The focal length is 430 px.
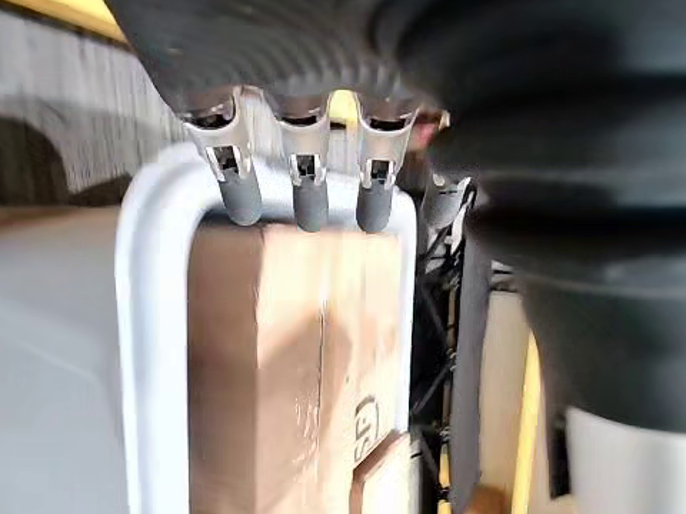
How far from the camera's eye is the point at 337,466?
398 mm

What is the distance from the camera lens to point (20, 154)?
0.583 meters

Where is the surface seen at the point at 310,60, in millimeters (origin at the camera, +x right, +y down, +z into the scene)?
(-6, -38, 87)

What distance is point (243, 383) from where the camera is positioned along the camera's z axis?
0.877ft

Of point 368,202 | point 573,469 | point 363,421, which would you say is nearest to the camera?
point 573,469

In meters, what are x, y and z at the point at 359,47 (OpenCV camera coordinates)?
(0.003, -0.037, 0.080)

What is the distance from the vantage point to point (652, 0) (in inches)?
1.68

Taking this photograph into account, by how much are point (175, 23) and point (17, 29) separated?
26.31 inches

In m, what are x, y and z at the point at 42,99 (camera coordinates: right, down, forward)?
(-0.401, -0.209, 0.604)

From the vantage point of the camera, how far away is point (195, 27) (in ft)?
0.266

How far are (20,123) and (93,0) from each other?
220mm

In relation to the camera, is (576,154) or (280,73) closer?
(576,154)

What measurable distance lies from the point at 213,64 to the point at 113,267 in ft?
0.626

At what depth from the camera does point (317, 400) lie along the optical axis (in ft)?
1.130

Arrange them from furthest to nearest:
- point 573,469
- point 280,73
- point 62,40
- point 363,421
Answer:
point 62,40 → point 363,421 → point 280,73 → point 573,469

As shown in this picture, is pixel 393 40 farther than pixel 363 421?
No

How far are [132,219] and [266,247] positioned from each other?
7.3cm

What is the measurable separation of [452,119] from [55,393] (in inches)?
12.74

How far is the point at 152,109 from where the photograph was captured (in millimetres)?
750

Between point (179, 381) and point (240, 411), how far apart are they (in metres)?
0.055

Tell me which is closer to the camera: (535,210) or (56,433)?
(535,210)

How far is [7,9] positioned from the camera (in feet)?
1.833

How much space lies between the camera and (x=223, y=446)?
0.272 m
